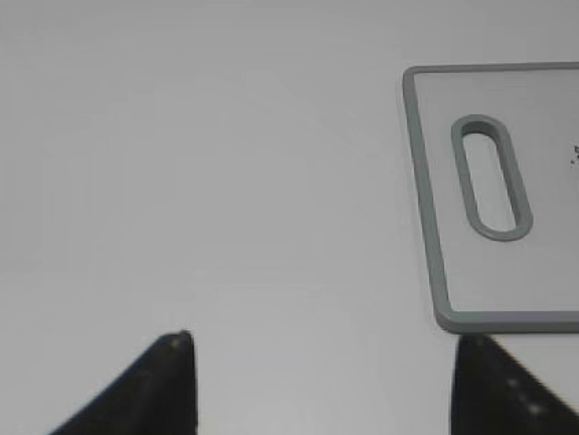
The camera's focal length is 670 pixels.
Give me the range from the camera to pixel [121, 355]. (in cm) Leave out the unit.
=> 38.4
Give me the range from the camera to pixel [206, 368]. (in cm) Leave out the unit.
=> 37.6
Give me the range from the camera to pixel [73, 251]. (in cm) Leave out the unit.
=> 43.2
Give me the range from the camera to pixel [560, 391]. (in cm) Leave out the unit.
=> 35.7
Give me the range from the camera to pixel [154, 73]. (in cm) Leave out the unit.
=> 53.8
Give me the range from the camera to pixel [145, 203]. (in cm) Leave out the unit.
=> 45.4
